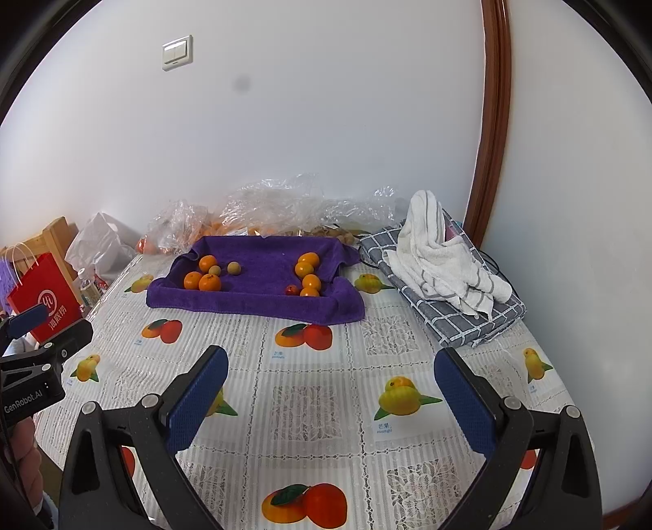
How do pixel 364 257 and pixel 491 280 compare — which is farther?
pixel 364 257

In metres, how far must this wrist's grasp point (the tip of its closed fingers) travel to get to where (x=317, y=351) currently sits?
0.223

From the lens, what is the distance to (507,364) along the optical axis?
30.0cm

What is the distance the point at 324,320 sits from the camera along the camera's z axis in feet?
1.240

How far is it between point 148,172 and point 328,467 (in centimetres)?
80.9

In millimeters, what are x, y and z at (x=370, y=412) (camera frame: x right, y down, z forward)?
(46, 157, 260)

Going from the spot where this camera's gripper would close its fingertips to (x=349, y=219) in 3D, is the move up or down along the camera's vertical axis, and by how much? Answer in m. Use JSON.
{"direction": "up", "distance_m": 0.162}

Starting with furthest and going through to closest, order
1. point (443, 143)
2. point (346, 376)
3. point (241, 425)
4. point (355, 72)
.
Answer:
point (443, 143) → point (355, 72) → point (346, 376) → point (241, 425)

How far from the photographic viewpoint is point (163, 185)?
57.2 centimetres

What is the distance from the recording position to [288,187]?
0.545 m

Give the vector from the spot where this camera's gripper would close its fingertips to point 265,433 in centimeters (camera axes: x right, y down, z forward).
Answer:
(-7.4, 13.7, 10.4)

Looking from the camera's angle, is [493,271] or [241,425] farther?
[493,271]

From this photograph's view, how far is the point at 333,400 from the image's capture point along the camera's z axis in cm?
27.6

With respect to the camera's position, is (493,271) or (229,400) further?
(493,271)

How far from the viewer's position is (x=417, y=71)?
1.443 feet

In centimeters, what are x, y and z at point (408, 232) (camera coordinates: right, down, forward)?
(17.2, -9.9, 53.4)

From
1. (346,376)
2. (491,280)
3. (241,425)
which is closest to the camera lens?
(241,425)

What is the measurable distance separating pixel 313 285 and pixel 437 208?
0.894 ft

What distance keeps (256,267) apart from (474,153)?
0.643 meters

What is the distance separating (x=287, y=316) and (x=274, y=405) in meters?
0.151

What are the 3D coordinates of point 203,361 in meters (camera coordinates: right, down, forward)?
(-0.052, 0.034, 0.090)

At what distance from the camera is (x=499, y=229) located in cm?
56.1

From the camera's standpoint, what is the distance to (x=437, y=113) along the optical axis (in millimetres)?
500

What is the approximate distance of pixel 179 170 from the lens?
0.555 m

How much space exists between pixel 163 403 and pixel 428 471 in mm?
263

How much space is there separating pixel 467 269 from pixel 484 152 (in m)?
0.398

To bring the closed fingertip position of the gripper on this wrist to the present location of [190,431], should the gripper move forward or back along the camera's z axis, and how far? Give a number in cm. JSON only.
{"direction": "back", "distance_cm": 6.4}
